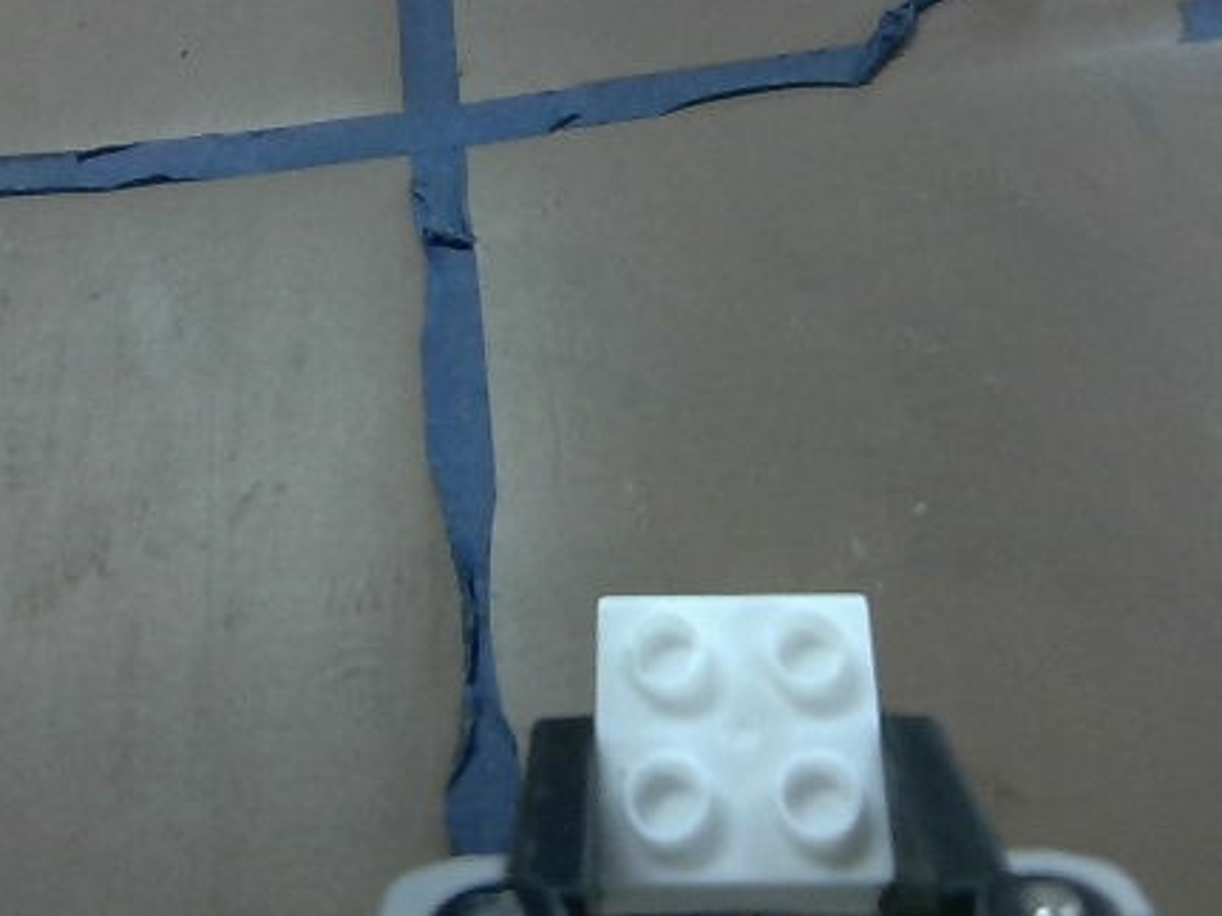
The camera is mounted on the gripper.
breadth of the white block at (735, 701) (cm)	3.0
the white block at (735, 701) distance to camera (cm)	14.2
